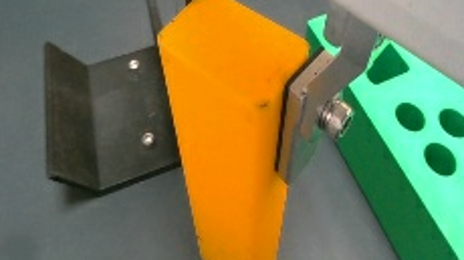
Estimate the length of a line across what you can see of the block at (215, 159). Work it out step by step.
Physical span ≈ 14.3 cm
Opposite edges: (201, 255), (240, 4)
Span in the image = √((240 − 201)² + (255 − 4)²) = 254 px
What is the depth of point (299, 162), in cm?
14.2
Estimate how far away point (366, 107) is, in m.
0.236
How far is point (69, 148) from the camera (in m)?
0.252
